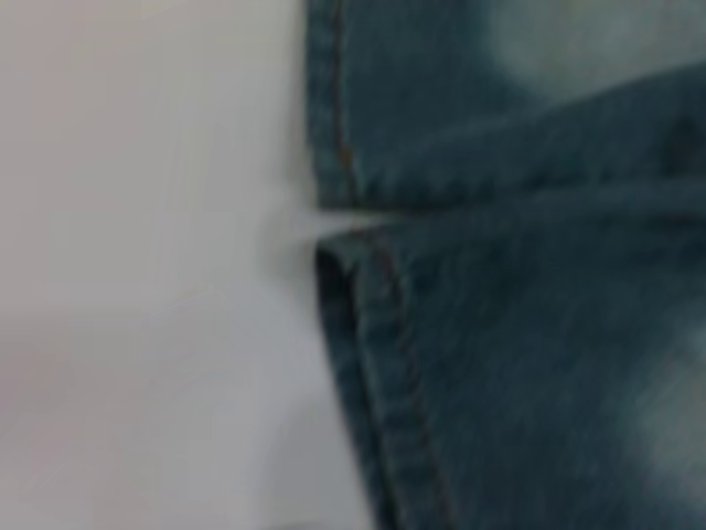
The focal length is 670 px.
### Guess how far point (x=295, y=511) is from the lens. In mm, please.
roughly 218 millimeters

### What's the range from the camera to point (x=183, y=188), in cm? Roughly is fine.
roughly 26 centimeters

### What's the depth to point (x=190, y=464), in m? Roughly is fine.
roughly 0.22 meters

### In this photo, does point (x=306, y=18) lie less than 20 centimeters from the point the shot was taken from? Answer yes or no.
no

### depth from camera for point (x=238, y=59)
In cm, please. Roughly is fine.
roughly 29 centimeters

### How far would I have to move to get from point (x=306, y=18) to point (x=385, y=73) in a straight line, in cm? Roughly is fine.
roughly 5 centimeters

